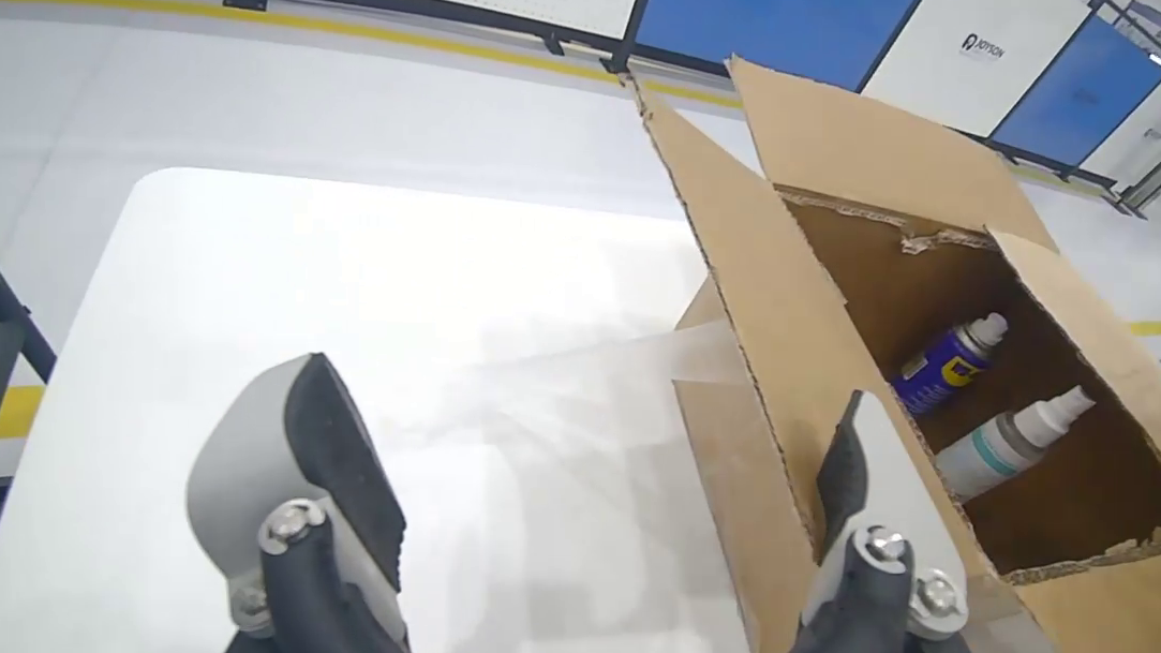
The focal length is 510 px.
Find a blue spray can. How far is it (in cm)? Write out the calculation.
Position in the image: (953, 359)
Edges: (937, 340), (970, 382)
Apparent size = sqrt((970 - 937)^2 + (382 - 340)^2) = 53 px
Physical size ≈ 4.2 cm
Depth = focal length * physical size / apparent size = 510 * 4.2 / 53 = 40.4 cm
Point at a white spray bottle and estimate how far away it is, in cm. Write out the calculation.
Position in the image: (1011, 444)
Edges: (1001, 413), (1033, 465)
Apparent size = sqrt((1033 - 1001)^2 + (465 - 413)^2) = 61 px
Physical size ≈ 4.0 cm
Depth = focal length * physical size / apparent size = 510 * 4.0 / 61 = 33.4 cm
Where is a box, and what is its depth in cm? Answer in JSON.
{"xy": [756, 340], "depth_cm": 19.1}
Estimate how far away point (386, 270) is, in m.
0.39
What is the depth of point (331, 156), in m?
1.41
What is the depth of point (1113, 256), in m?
3.25
